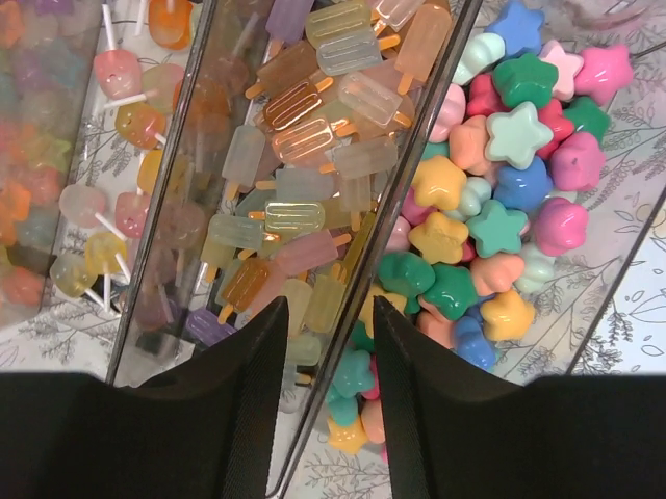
The camera depth at the spot at pixel (278,46) is 0.181 metres.
The depth of the spot at pixel (385,307) is 0.131 metres.
Of the spot at pixel (526,110) and the spot at pixel (267,79), the one in front from the camera's view is the spot at pixel (526,110).
From the spot at pixel (606,235) to the spot at pixel (278,46) it is 0.173 metres.
The picture puts the spot at pixel (146,183) at a depth of 0.201 metres.
